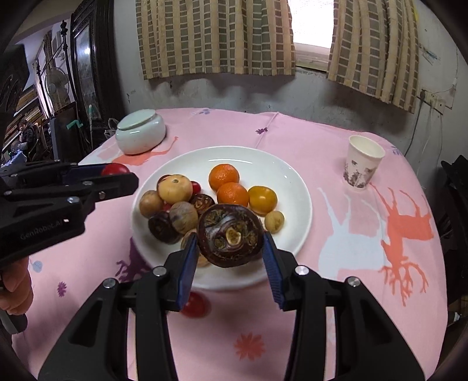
If things can only be pushed rightward in the camera's view, which of the dark fruit at x=230, y=232 or the red tomato at x=114, y=168 should be pushed to widen the gap between them? the dark fruit
If the red tomato at x=114, y=168 were turned to face away from the dark fruit at x=230, y=232, which way would it face in the image, right or left? left
If detections are sorted by top-left-origin y in ascending order, which comes first, the dark fruit at x=230, y=232 or the red tomato at x=114, y=168? the red tomato
Using screen coordinates where y increases downward, is the dy needed to move a cursor from the dark fruit at x=230, y=232 to the red tomato at x=114, y=168 negative or positive? negative
